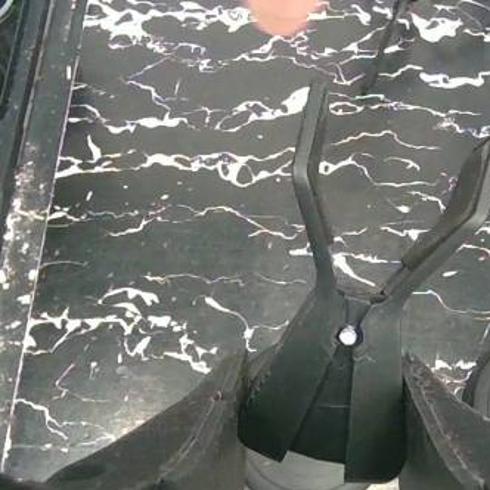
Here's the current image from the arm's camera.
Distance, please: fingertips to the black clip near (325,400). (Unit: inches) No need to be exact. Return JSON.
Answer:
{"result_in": 1}
